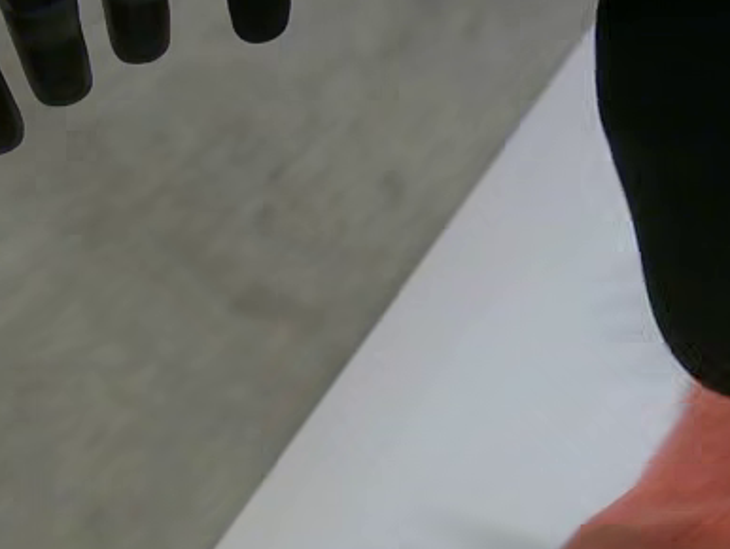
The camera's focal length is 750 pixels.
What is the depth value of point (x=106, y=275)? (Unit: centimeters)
62.2 centimeters from the camera.
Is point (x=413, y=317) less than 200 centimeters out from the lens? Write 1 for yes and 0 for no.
1
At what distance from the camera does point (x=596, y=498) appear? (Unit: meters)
The depth is 0.322 meters.
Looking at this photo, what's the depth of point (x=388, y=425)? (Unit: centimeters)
53.3 centimeters.
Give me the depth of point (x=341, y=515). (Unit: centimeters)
I'd estimate 48.3 centimeters.
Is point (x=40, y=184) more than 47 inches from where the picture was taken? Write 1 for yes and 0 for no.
0
